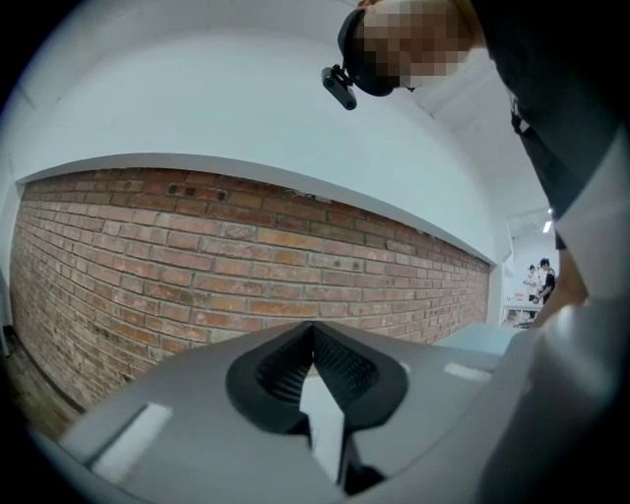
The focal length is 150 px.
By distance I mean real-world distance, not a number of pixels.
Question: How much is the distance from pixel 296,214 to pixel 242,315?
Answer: 38.6cm

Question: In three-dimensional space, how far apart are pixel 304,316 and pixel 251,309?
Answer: 17.8cm

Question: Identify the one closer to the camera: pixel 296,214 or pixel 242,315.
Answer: pixel 242,315

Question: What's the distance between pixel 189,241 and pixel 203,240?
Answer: 4.7cm

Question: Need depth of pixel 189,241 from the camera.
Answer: 38.9cm

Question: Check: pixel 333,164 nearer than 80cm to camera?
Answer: yes

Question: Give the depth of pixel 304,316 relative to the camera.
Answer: 48.4cm

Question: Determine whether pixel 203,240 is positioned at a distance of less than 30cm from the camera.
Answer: no

